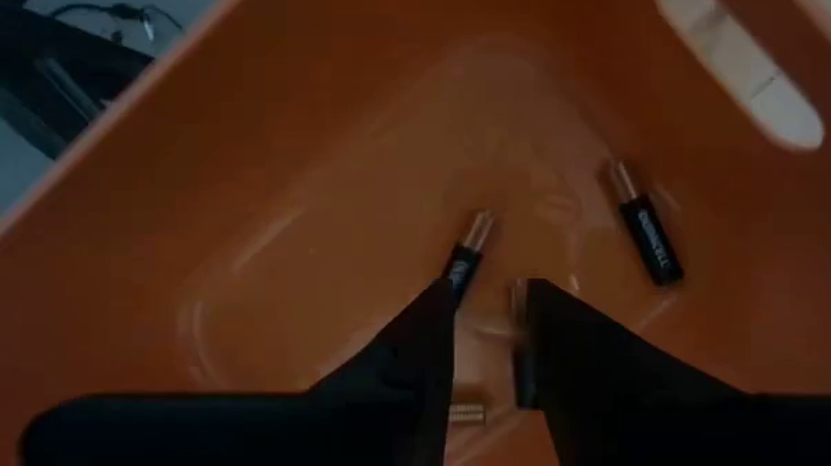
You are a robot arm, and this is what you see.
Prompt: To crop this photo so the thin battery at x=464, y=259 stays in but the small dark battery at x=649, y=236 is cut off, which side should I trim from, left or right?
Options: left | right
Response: right

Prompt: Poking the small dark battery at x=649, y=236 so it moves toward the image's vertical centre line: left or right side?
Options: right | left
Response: right

